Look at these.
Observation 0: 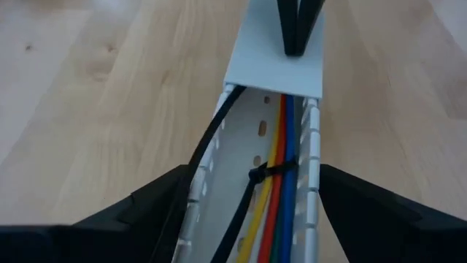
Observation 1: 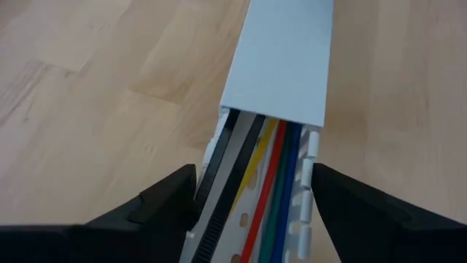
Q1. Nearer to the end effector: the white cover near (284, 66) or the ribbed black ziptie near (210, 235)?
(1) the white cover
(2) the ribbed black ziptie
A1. 2

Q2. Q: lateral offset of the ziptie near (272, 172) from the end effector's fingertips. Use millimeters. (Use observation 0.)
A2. 11 mm to the right

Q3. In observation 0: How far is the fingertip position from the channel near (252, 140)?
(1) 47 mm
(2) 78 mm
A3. 1

